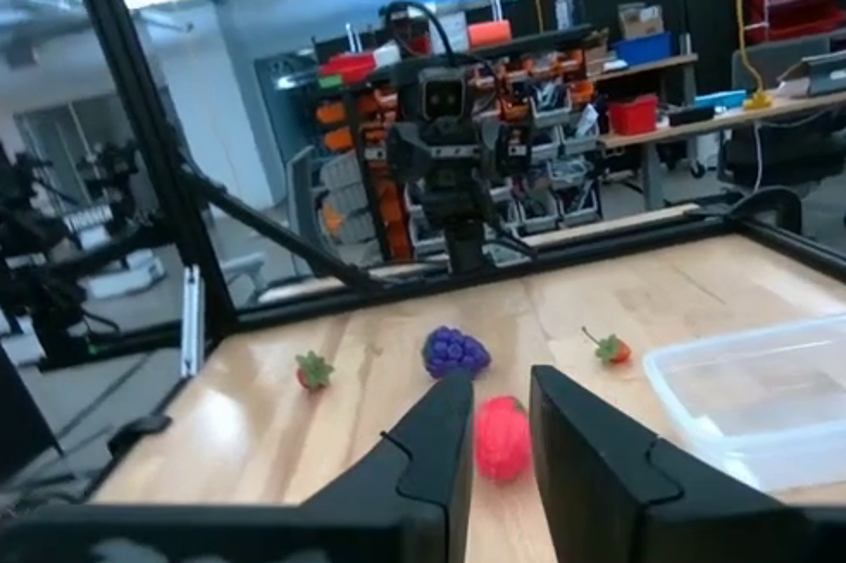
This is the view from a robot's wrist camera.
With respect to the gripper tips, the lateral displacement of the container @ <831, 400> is 26.5 cm right.
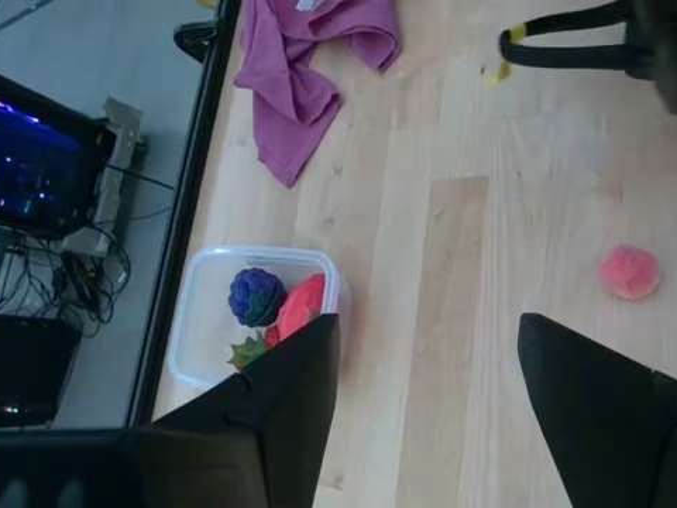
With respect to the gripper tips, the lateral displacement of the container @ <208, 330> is 18.4 cm left.
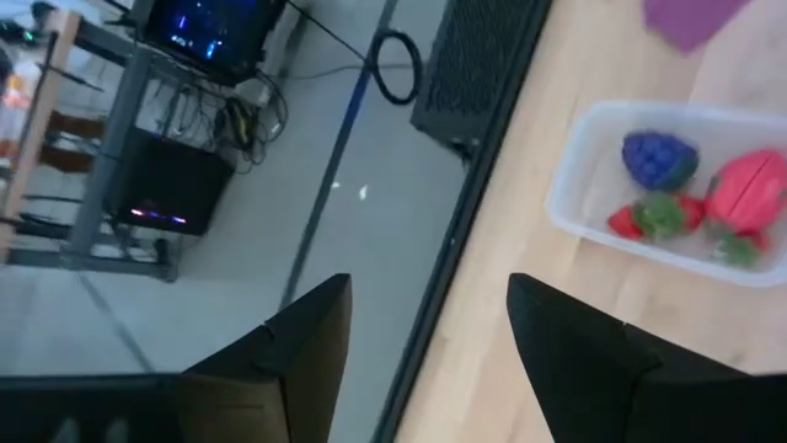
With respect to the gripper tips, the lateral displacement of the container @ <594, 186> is 18.2 cm right.
